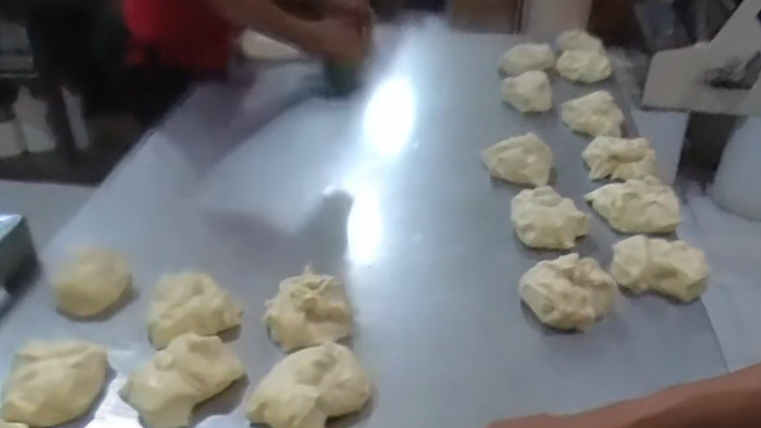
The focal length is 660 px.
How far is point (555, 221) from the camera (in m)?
0.919
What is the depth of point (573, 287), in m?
0.780
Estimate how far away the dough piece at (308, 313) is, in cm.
79.3
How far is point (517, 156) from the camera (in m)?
1.049
